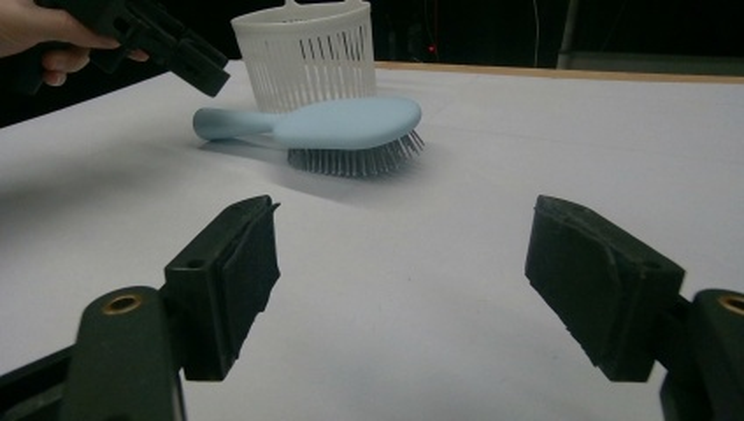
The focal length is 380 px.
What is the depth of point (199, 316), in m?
0.069
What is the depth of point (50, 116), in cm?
49.5
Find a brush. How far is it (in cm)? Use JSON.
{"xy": [350, 137], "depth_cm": 24.5}
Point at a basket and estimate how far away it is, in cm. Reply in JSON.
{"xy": [302, 41], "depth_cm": 31.0}
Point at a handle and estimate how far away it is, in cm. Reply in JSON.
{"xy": [218, 123], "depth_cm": 33.9}
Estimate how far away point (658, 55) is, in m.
1.342
